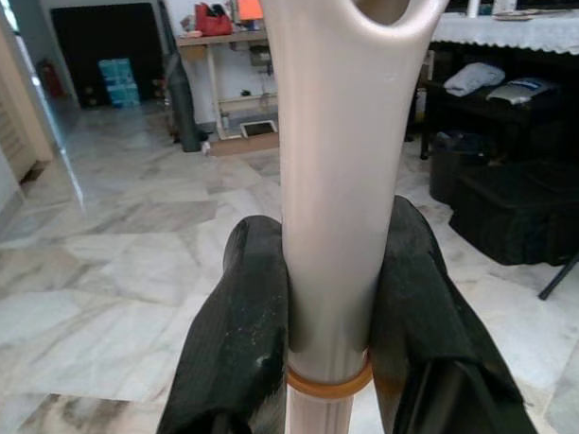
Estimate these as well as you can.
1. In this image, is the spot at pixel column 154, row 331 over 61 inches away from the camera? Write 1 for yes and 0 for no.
0
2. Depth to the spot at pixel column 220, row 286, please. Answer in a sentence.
In this image, the depth of the spot at pixel column 220, row 286 is roughly 2.9 inches.
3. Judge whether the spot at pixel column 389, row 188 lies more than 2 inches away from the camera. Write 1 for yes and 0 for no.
1
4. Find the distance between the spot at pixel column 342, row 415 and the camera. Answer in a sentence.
From the lens, the spot at pixel column 342, row 415 is about 4.2 inches away.
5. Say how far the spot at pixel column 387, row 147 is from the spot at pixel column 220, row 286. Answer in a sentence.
The distance of the spot at pixel column 387, row 147 from the spot at pixel column 220, row 286 is about 1.6 inches.
